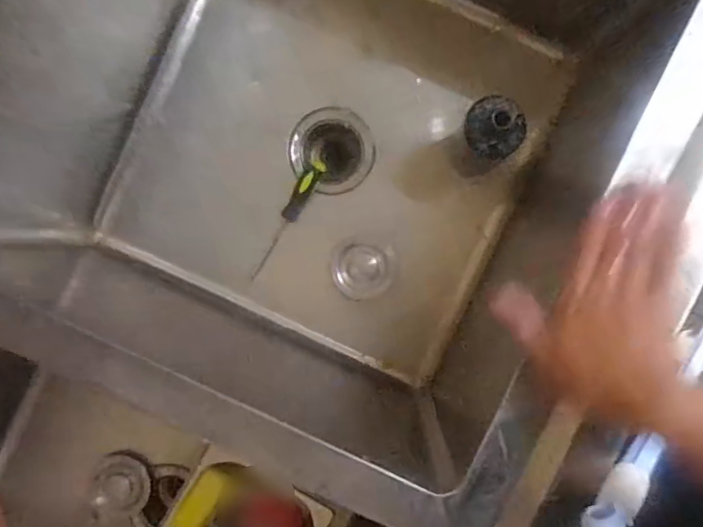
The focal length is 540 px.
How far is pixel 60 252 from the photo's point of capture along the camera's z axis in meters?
0.68

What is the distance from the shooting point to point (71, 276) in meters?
0.70

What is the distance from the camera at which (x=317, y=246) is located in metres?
0.73

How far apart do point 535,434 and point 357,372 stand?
32.7 cm

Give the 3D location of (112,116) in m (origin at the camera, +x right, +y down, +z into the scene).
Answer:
(-0.325, -0.201, 0.742)

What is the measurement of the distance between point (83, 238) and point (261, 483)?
0.40 m

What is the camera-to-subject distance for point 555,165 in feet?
2.40

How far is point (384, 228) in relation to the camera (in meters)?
0.72

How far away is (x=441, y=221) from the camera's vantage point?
28.68 inches

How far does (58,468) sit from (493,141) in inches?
27.60

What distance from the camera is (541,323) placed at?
1.318 ft

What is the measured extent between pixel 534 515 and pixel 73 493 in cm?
58.5

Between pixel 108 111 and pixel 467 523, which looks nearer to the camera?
pixel 467 523

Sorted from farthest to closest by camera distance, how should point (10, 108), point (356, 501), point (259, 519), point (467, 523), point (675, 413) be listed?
1. point (356, 501)
2. point (259, 519)
3. point (10, 108)
4. point (467, 523)
5. point (675, 413)

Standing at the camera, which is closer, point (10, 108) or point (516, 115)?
point (10, 108)

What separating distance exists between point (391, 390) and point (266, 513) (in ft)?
0.75

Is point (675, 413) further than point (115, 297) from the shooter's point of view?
No

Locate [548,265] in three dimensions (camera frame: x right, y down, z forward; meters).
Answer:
(0.275, 0.002, 0.740)

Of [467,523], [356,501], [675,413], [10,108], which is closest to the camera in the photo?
[675,413]

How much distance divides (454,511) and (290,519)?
0.36m

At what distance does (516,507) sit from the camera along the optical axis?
421mm

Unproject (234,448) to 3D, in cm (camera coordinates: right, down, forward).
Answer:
(-15.3, 24.3, 70.7)

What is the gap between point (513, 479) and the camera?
42.3cm
